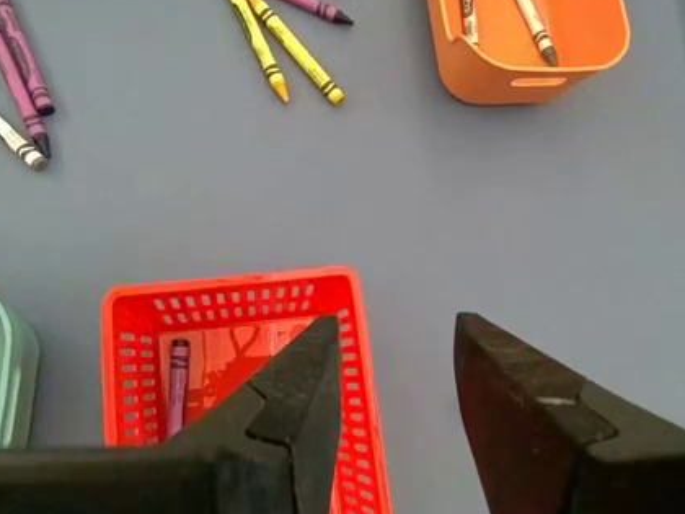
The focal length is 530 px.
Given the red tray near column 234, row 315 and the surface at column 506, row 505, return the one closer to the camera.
surface at column 506, row 505
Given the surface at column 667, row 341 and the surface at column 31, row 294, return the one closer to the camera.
surface at column 31, row 294
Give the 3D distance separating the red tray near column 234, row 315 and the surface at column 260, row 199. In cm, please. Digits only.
7.1
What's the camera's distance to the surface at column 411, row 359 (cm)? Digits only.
29.9
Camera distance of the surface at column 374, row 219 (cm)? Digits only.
31.4
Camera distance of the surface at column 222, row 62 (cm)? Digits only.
31.9
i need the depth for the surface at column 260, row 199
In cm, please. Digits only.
30.4
